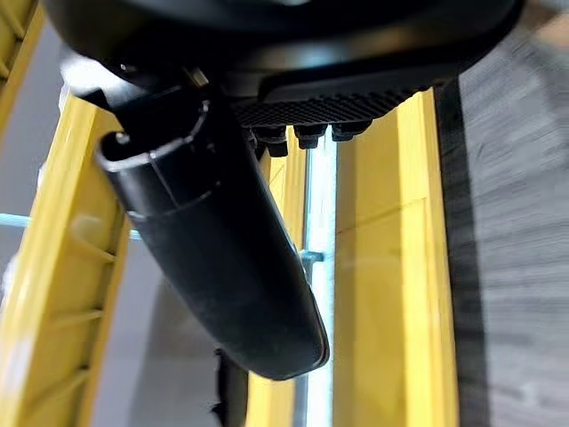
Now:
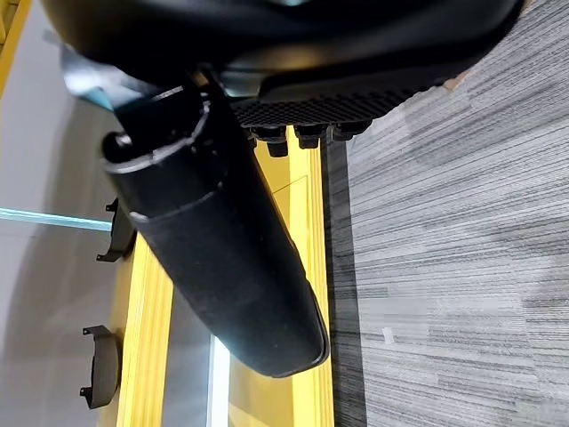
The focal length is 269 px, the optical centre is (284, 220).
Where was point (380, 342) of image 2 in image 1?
[518, 400]
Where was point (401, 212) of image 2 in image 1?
[553, 243]
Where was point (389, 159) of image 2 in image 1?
[533, 176]
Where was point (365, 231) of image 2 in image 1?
[499, 262]
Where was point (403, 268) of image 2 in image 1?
[557, 313]
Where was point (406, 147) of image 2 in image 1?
[558, 162]
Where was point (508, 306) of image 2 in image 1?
out of view
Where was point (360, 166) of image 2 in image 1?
[488, 184]
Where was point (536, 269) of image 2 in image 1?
out of view
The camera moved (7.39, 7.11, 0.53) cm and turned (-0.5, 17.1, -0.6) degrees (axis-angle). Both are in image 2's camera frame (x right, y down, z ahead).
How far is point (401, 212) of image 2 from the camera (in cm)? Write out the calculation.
Same point in image 1: (553, 243)
Lens distortion: small
With the camera's turn undone = (553, 243) rotated by (0.5, -17.1, 0.6) degrees = (426, 238)
Shift in y = 238 - 212 = 26 px
Pixels from centre = 238 - 220 = 18 px
Depth = (focal length * move down - pixels from centre * move ahead) / shift = (269 * 7.11 - 18 * 0.53) / 26 = (1912.59 - 9.54) / 26 = 1903.05 / 26 = 73.2 cm
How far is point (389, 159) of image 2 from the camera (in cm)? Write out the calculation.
Same point in image 1: (533, 176)
Lens distortion: small
With the camera's turn undone = (533, 176) rotated by (0.5, -17.1, 0.6) degrees = (414, 184)
Shift in x = 414 - 389 = 25 px
Pixels from centre = 414 - 284 = 130 px
Depth = (focal length * move right - pixels from centre * move ahead) / shift = (269 * 7.39 - 130 * 0.53) / 25 = (1987.91 - 68.9) / 25 = 1919.01 / 25 = 76.8 cm
